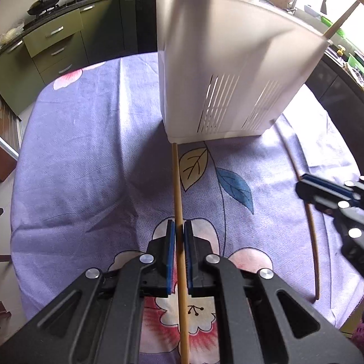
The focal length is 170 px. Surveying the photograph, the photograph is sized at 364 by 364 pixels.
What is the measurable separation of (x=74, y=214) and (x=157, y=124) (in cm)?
13.9

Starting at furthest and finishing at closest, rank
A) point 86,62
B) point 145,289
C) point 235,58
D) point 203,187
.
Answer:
point 86,62, point 203,187, point 235,58, point 145,289

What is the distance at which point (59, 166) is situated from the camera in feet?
0.557

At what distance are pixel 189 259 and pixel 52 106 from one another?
0.988 ft

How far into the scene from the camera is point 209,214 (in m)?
0.166

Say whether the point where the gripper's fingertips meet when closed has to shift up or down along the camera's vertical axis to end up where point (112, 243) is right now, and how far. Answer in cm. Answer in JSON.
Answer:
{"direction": "down", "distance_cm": 2.3}

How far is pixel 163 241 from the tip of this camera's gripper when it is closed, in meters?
0.033

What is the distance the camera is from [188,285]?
0.230ft

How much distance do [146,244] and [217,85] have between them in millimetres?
148

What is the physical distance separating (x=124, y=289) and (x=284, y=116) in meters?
0.297

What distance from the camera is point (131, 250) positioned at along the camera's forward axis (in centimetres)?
14.6

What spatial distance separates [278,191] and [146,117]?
18.5 cm

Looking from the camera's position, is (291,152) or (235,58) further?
(291,152)

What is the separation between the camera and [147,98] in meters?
0.216

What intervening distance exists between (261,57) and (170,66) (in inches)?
2.60

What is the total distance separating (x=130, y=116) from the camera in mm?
201

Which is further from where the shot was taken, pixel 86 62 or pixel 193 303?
pixel 86 62

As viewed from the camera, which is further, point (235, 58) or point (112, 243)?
point (112, 243)

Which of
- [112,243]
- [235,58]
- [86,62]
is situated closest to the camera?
[235,58]

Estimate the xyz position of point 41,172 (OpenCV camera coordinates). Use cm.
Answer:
(-17.8, -1.3, 16.5)

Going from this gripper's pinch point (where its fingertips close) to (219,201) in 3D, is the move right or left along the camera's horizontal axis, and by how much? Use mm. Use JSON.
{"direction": "right", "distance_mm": 41}

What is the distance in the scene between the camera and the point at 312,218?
172 mm

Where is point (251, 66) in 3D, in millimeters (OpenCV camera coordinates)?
(51, -85, 98)

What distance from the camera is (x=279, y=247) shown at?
158 mm

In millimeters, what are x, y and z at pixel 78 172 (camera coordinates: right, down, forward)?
(-116, -10, 169)

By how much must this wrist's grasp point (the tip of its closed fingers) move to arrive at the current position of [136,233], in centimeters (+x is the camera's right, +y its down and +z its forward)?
(-3.9, 1.3, 2.2)

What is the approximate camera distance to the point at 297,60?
8.9 centimetres
